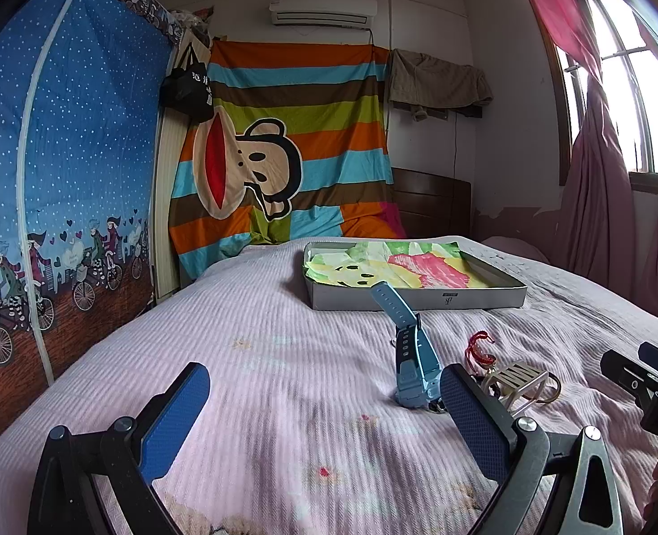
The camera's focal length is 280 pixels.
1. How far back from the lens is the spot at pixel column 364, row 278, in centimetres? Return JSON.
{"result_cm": 46.1}
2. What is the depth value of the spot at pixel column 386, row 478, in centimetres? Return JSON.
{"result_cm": 11.8}
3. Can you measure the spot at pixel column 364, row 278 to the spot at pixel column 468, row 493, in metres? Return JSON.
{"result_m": 0.377}
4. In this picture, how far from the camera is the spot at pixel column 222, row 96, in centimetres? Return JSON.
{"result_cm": 139.1}
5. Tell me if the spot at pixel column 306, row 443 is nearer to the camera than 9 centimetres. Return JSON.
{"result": false}
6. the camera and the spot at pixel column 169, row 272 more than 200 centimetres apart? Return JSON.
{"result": false}
